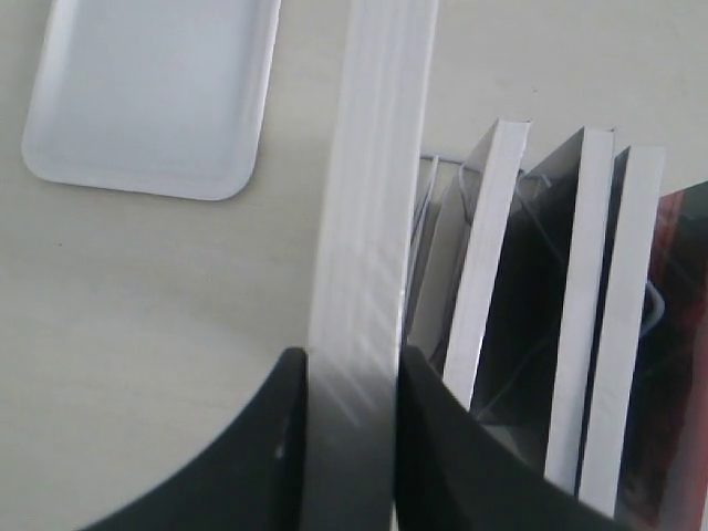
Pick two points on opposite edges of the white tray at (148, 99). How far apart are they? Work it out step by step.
True size ≈ 19.8 cm
Opposite edges: (37, 76), (264, 102)
Apparent size = √((264 - 37)² + (102 - 76)²) = 228 px
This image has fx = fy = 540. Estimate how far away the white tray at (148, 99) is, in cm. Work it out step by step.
Depth = focal length × true size / apparent size = 540 × 19.8 / 228 = 46.9 cm
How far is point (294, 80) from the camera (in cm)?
44.2
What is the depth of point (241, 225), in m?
0.431
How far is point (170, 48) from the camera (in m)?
0.458
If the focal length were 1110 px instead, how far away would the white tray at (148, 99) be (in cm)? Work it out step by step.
Depth = focal length × true size / apparent size = 1110 × 19.8 / 228 = 96.4 cm
